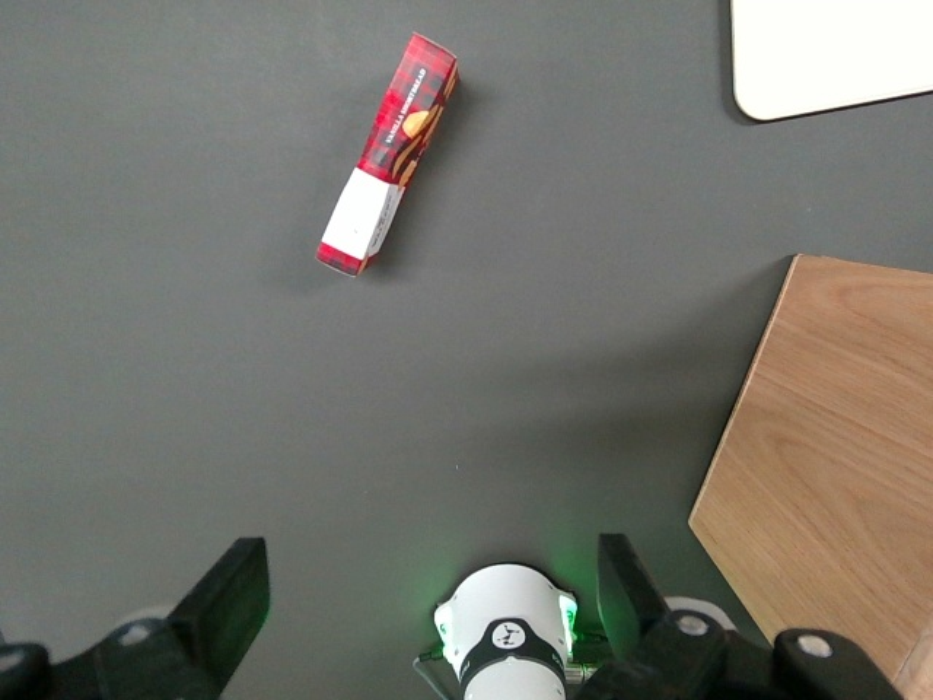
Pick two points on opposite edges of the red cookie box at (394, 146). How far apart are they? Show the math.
Actual size ~ 21.0 cm
Opposite edges: (339, 270), (439, 46)
Size in the image = sqrt((439 - 339)**2 + (270 - 46)**2) = 245 px
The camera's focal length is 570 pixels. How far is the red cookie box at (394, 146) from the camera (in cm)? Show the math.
Distance = focal length * actual size / size in the image = 570 * 21.0 / 245 = 48.9 cm
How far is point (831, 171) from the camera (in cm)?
59.1
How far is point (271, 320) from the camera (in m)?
0.629
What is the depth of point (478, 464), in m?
0.682
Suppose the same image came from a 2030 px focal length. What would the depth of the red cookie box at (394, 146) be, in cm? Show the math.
Distance = focal length * actual size / size in the image = 2030 * 21.0 / 245 = 174.0 cm
